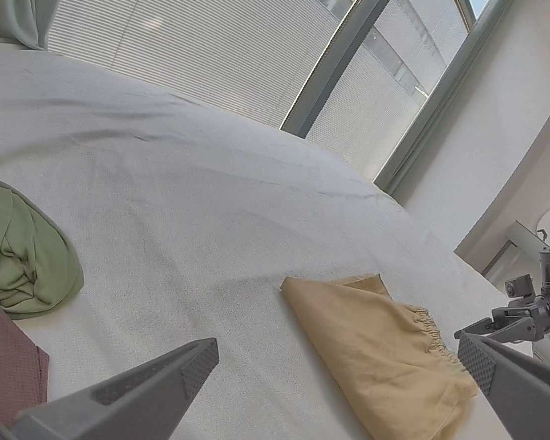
- Measure the spot at pixel (110, 100) to the spot at pixel (450, 150), straight line. [m]
- In the real scene, the spot at pixel (110, 100) and the spot at pixel (450, 150) are separated by 2.2 m, point to point.
- Measure the spot at pixel (440, 130) to the spot at pixel (478, 153), straight line. [m]
- In the real scene, the spot at pixel (440, 130) and the spot at pixel (478, 153) are separated by 0.4 m, point to point.
- Measure the spot at pixel (360, 368) to the spot at pixel (216, 122), straight line. [m]
- In the real scene, the spot at pixel (360, 368) and the spot at pixel (216, 122) are separated by 0.9 m, point to point.
- Which is nearer in depth, the spot at pixel (360, 368) or the spot at pixel (450, 150)?
- In the comparison between the spot at pixel (360, 368) and the spot at pixel (450, 150), the closer to the camera is the spot at pixel (360, 368).
- Depth estimate for the spot at pixel (478, 153), please. [m]
- Measured from the camera, the spot at pixel (478, 153) is 1.6 m away.
